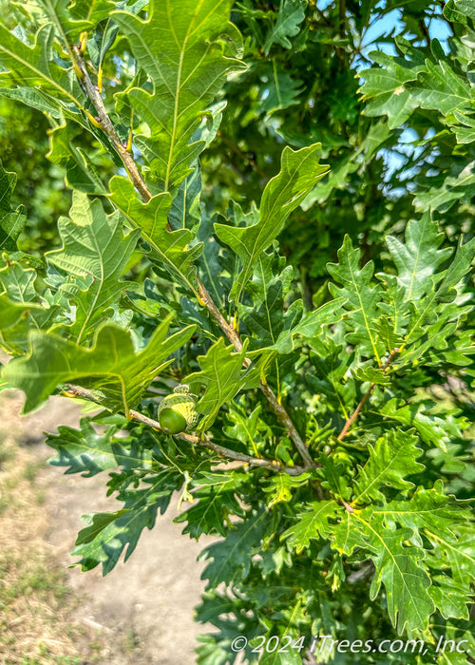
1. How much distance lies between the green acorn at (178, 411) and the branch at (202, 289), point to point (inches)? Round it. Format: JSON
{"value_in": 2}
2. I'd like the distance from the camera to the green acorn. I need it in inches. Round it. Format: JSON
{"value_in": 12}
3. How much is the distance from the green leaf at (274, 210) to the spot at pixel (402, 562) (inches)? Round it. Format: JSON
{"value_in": 7}
